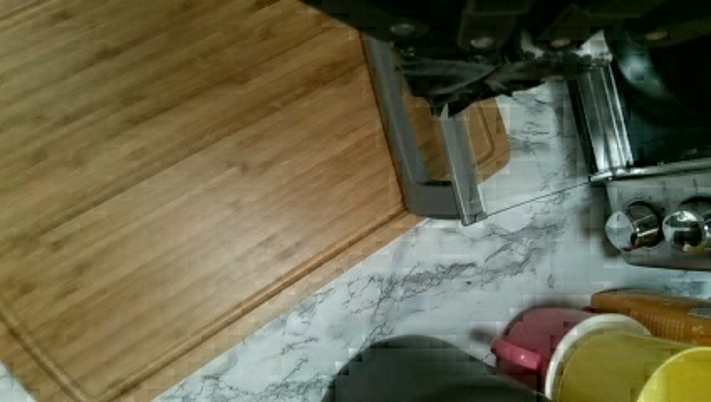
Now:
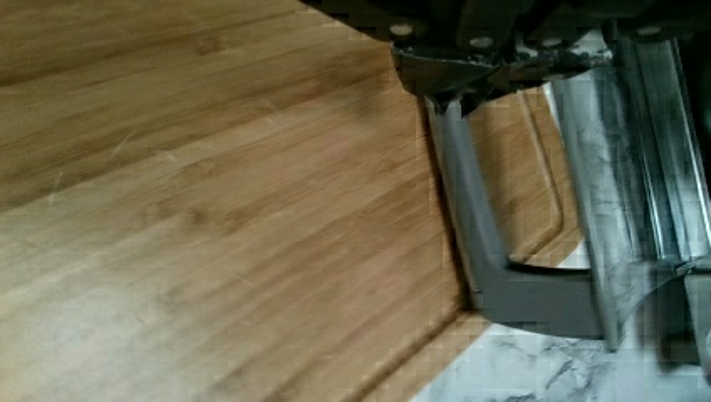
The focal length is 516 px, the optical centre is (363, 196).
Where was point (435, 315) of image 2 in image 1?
[384, 212]
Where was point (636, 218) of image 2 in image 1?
[578, 142]
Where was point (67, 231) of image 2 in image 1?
[187, 176]
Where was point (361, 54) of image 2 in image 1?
[332, 65]
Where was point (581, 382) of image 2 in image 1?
[519, 258]
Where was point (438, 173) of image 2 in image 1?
[387, 129]
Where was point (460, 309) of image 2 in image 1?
[402, 209]
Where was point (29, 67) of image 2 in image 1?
[164, 106]
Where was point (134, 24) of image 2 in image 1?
[206, 76]
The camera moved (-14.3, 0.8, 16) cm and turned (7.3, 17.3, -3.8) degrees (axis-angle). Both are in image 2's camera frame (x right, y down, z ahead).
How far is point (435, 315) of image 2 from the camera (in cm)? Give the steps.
Match in image 1: (384, 212)
Lens distortion: small
Corrected for the turn = (384, 212) rotated by (-7.3, -17.3, 3.8) degrees = (221, 277)
Parallax in x = 221 − 435 = -214 px
Pixels from centre = 221 − 363 = -142 px
Depth = (focal length × move right − pixels from centre × move ahead) / parallax = (516 × (-14.3) − (-142) × 16) / (-214) = (-7378.8 − (-2272)) / (-214) = -5106.8 / (-214) = 23.9 cm
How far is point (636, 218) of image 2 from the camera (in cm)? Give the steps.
Match in image 1: (578, 142)
Lens distortion: small
Corrected for the turn = (578, 142) rotated by (-7.3, -17.3, 3.8) degrees = (411, 218)
Parallax in x = 411 − 636 = -225 px
Pixels from centre = 411 − 363 = 48 px
Depth = (focal length × move right − pixels from centre × move ahead) / parallax = (516 × (-14.3) − 48 × 16) / (-225) = (-7378.8 − 768) / (-225) = -8146.8 / (-225) = 36.2 cm
